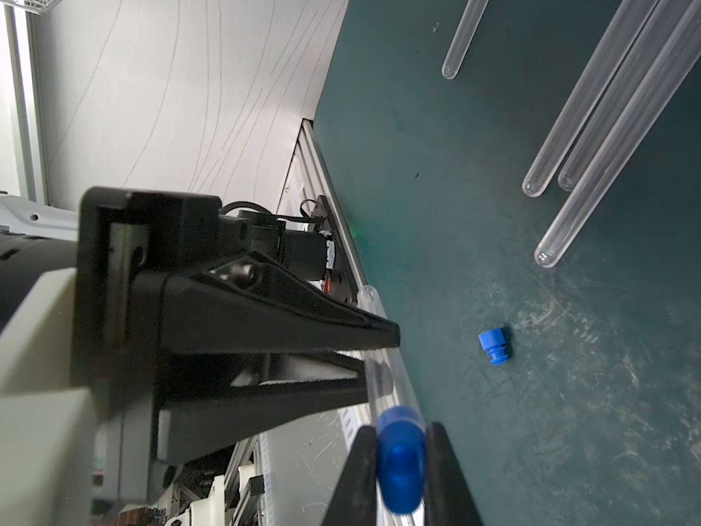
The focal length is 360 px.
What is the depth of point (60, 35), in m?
0.50
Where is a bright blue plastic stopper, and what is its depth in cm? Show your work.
Pixel: (400, 458)
Edges: (377, 461), (425, 459)
Apparent span = √((425 - 377)² + (461 - 459)²) = 48 px
Physical span ≈ 1.1 cm
Depth = focal length · physical span / apparent span = 360 · 1.1 / 48 = 8.3 cm
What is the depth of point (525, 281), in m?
0.24
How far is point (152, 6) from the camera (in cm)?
50.7
